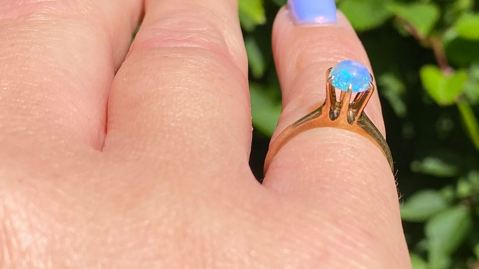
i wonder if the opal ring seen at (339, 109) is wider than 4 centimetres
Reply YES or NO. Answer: NO.
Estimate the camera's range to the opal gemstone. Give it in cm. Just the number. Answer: 10.0
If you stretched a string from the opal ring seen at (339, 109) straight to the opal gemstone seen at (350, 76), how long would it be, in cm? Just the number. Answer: 0.5
